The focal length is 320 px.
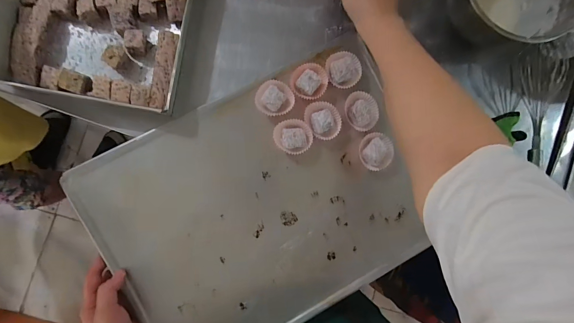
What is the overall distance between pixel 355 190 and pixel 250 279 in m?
0.195

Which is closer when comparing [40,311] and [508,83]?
[508,83]

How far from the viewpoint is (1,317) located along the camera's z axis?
3.758 ft

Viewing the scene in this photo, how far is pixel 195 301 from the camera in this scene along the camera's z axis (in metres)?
0.429

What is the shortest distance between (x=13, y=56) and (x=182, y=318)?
396mm

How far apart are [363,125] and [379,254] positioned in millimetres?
188

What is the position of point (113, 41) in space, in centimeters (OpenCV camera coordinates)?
(-23.2, -16.1, 42.8)

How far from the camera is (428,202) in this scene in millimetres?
285

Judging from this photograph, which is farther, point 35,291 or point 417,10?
point 35,291

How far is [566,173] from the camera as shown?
0.506 metres

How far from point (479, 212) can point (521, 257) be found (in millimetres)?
45

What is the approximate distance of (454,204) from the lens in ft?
0.817

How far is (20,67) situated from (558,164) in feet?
2.573

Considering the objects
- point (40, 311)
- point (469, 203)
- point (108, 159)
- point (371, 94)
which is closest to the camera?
point (469, 203)

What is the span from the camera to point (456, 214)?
243mm

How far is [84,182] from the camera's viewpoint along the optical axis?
41.2cm

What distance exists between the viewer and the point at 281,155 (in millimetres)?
452

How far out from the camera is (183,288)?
1.404ft

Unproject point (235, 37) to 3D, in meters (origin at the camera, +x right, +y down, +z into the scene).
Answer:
(-0.071, -0.173, 0.446)

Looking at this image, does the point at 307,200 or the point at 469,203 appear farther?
the point at 307,200

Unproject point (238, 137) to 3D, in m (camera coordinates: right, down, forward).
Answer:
(-0.067, -0.034, 0.442)

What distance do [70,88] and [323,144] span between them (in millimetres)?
335

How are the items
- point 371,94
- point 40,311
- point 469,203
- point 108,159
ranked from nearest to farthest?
point 469,203 → point 108,159 → point 371,94 → point 40,311
